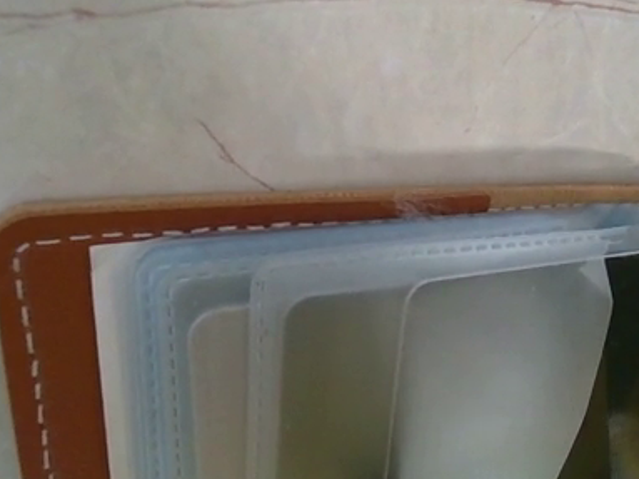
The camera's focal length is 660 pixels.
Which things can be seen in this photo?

A brown stitched holder, several clear plastic sleeves inside it, and a pale veined surface are in view.

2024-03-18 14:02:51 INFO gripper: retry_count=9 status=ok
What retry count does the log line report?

9 retries

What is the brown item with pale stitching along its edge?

It looks like an open wallet or card holder with a brown cover.

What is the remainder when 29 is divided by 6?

The remainder is 5.

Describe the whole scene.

A brown holder with stitched edges lies open on a pale surface marked with reddish veins. Several translucent plastic sleeves with rounded corners are layered inside it. The right edge of the view is dark.

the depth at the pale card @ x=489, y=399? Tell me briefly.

Roughly 9.1 centimeters from the viewpoint.

